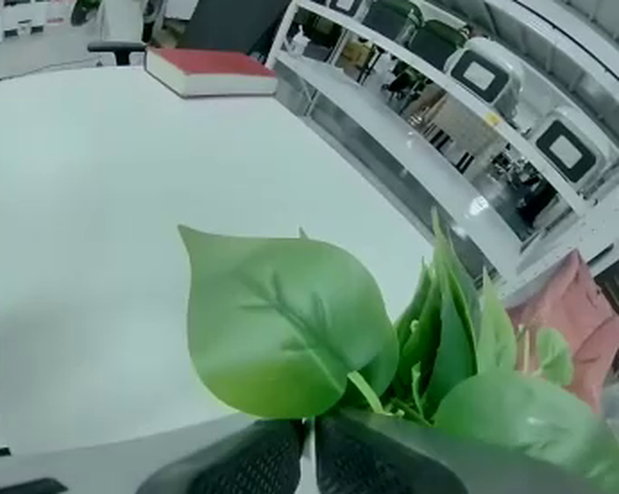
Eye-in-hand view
nearer the camera, the leaves at x=287, y=321 or the point at x=215, y=201: leaves at x=287, y=321
camera depth of the point at x=428, y=315 (mm): 116
the point at x=330, y=120 depth (mm): 2324
